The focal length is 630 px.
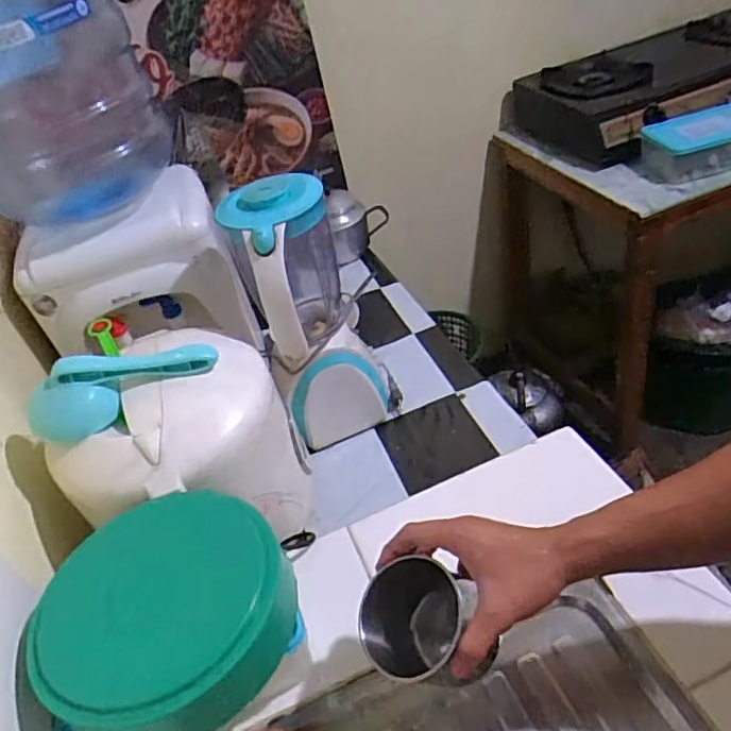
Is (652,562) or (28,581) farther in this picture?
(28,581)

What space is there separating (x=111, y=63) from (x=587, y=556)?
0.803m

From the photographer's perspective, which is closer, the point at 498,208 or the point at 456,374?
the point at 498,208

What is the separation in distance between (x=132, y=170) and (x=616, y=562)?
738mm

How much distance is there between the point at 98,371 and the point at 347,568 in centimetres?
33.6

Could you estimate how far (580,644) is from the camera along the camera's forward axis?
582mm

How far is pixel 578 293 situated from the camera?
172.0 centimetres

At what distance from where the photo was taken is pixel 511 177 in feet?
4.972

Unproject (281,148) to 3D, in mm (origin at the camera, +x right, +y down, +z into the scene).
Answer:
(-177, -454, 1309)

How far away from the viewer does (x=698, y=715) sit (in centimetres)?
52.3

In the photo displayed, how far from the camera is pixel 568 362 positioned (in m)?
1.781

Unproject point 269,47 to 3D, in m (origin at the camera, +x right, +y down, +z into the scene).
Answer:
(-0.183, -0.605, 1.190)

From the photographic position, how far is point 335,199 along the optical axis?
49.25 inches

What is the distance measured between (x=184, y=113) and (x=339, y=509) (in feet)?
2.371

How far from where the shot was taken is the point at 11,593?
0.567 meters

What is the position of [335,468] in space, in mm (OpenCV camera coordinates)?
(-44, 148, 902)

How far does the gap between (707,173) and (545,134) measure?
1.181ft

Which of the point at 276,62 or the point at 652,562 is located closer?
the point at 652,562

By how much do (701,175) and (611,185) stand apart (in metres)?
0.168

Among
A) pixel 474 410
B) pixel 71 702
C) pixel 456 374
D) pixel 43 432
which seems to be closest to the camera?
pixel 71 702

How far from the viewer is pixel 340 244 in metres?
1.248

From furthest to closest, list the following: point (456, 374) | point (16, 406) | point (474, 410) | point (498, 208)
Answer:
point (456, 374)
point (498, 208)
point (474, 410)
point (16, 406)

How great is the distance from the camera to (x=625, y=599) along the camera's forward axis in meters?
0.597
